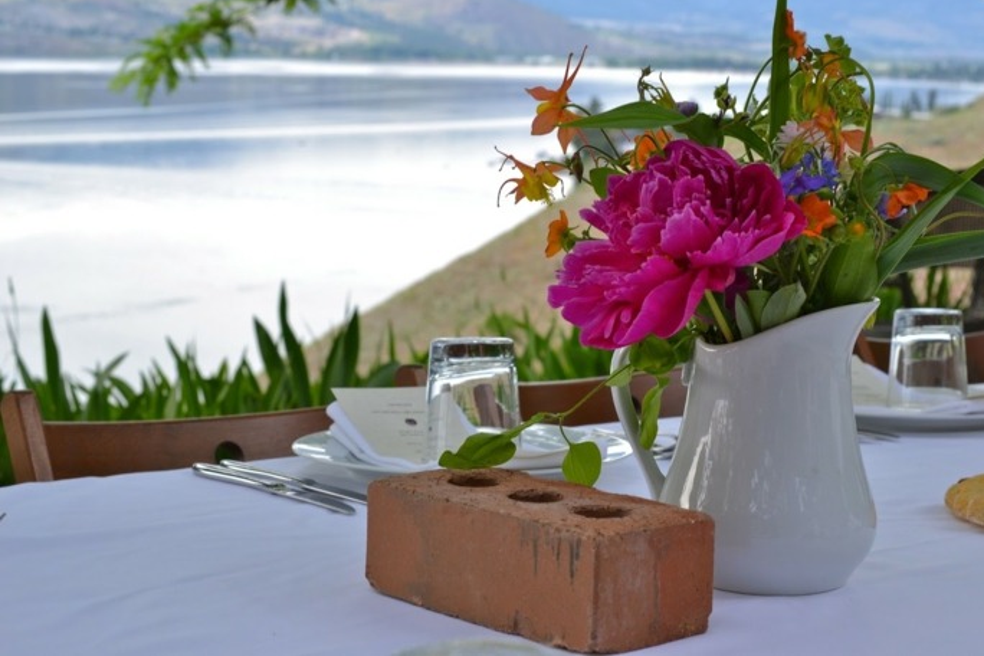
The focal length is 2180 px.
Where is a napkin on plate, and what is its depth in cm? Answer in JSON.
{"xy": [410, 438], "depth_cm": 165.4}
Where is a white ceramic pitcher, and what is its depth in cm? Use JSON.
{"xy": [773, 456], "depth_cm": 126.7}
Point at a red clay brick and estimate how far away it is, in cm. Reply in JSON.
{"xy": [541, 558], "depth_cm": 118.1}
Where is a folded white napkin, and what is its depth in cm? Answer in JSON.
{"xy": [525, 456], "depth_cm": 154.6}
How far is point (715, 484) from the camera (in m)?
1.275
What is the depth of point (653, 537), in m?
1.181
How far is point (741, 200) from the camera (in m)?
1.199
